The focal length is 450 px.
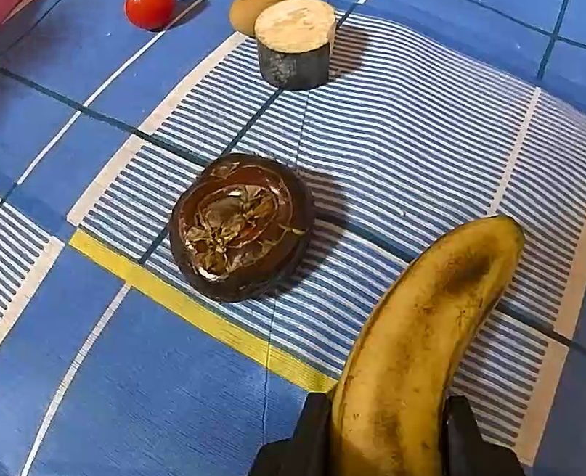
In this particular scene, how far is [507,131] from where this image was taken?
0.162 metres

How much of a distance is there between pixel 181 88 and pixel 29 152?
0.240 ft

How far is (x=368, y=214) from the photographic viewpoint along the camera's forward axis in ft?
0.485

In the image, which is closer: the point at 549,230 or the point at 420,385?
the point at 420,385

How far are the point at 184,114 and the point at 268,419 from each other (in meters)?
0.120

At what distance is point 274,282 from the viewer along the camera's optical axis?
0.417ft

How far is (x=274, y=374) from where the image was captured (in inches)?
4.94

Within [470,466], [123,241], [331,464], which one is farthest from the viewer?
[123,241]

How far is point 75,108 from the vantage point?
180 millimetres

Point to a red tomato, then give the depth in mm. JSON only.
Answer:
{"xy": [151, 3], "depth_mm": 187}

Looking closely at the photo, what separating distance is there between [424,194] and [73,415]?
0.138 meters

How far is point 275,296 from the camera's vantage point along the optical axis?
136 mm

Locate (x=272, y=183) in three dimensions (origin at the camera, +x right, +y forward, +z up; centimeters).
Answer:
(-0.6, 12.9, 1.6)

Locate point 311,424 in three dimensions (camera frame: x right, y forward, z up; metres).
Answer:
(0.003, 0.098, -0.043)

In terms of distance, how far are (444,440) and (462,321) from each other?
32mm

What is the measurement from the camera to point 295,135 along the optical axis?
0.165m

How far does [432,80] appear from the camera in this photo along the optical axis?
6.89 inches

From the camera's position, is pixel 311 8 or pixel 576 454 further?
pixel 311 8

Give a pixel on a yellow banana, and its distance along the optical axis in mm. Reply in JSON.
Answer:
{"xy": [418, 399], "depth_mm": 99}
